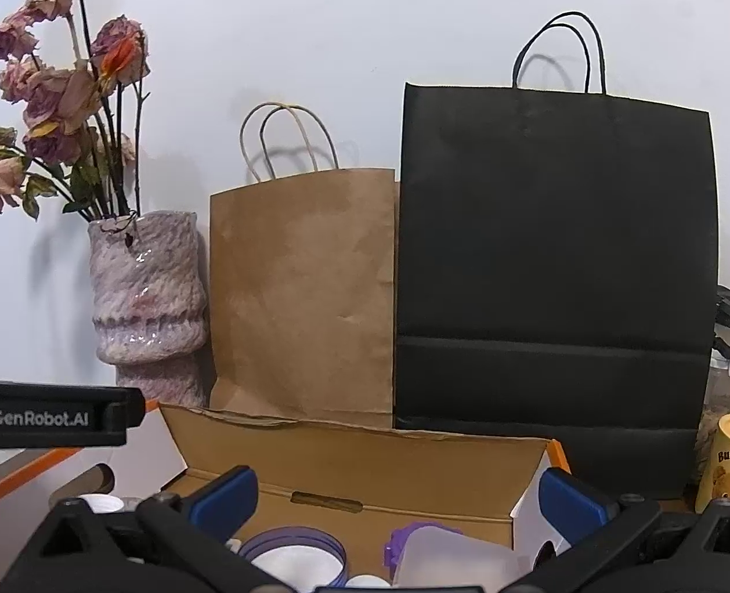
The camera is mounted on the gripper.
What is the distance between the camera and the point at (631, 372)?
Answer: 274 millimetres
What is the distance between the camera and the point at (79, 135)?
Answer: 318 millimetres
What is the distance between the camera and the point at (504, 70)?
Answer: 379 millimetres
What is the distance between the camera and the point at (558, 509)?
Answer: 102 millimetres
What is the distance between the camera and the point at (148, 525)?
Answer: 70 millimetres
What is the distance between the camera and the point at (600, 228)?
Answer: 276 millimetres
